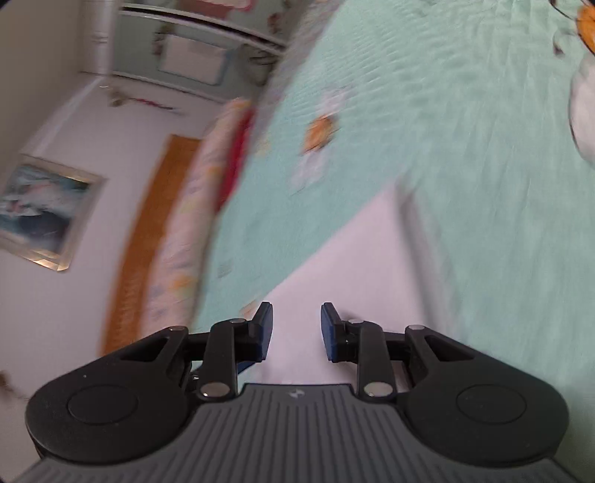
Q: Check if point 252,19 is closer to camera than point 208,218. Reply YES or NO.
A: NO.
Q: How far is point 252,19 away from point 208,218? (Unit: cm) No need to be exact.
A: About 174 centimetres.
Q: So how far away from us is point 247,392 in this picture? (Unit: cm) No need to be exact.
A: About 6 centimetres.
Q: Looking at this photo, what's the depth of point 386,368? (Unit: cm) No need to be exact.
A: About 7 centimetres.
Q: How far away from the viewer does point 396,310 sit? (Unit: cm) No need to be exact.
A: About 15 centimetres.
